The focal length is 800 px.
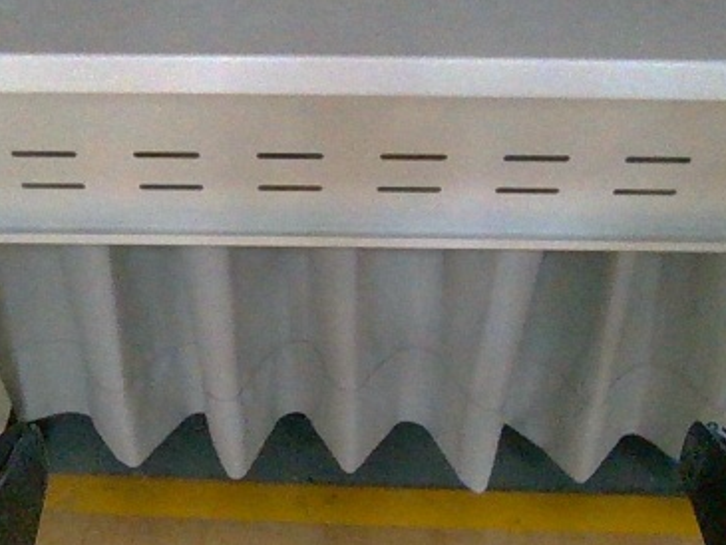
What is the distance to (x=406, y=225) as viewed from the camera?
59.1 centimetres

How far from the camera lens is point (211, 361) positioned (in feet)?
2.303

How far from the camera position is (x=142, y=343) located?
736 mm

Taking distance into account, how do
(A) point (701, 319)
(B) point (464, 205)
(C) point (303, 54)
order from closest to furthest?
(C) point (303, 54) < (B) point (464, 205) < (A) point (701, 319)

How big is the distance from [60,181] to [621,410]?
58.7 cm

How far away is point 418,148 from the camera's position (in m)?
0.549

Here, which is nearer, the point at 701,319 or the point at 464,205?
the point at 464,205

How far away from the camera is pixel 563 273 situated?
2.440ft

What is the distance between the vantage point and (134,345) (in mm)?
725

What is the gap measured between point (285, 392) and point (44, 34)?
0.483 meters

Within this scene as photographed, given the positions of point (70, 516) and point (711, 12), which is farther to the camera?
point (70, 516)

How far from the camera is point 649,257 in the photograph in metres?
0.731

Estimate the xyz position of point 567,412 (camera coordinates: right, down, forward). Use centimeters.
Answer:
(20.0, 13.8, 80.7)

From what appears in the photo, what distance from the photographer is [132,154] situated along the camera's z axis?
1.712ft

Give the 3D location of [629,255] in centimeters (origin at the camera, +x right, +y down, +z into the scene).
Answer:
(22.6, -1.5, 70.4)

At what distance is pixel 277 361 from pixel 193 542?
0.198 metres

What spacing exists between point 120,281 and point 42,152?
19.5cm

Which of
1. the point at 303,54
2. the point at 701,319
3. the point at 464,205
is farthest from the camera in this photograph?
the point at 701,319

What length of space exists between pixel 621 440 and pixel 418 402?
0.219 meters

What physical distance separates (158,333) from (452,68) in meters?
0.470

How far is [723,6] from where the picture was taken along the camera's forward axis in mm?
471

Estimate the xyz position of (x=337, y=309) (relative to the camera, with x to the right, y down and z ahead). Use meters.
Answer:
(-0.023, 0.032, 0.694)

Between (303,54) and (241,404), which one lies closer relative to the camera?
(303,54)
